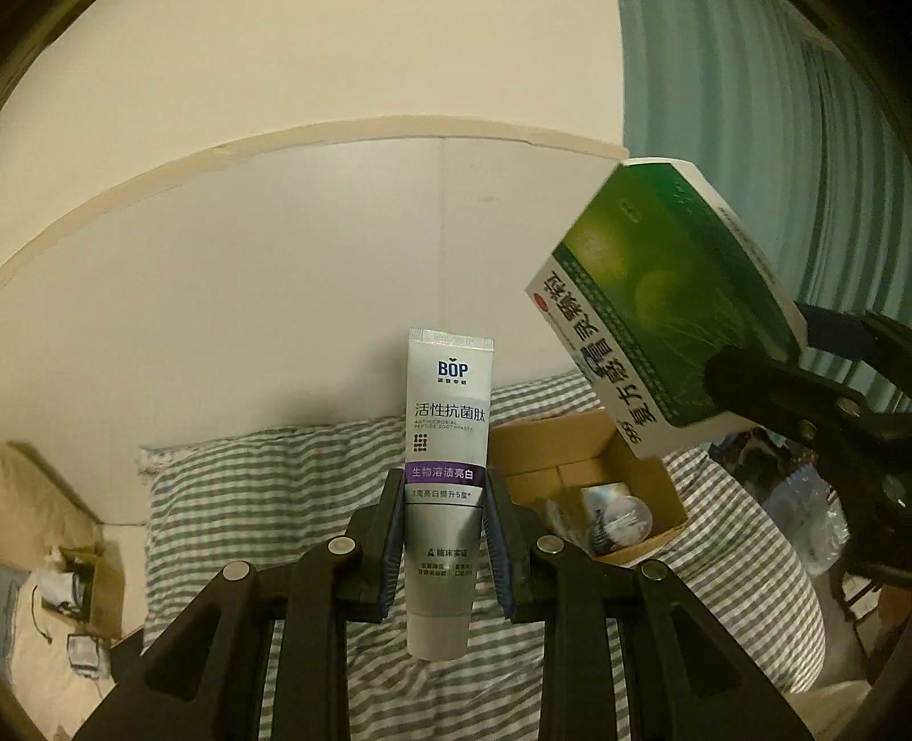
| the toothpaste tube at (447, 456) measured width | 24 millimetres. |
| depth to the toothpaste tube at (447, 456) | 103 millimetres. |
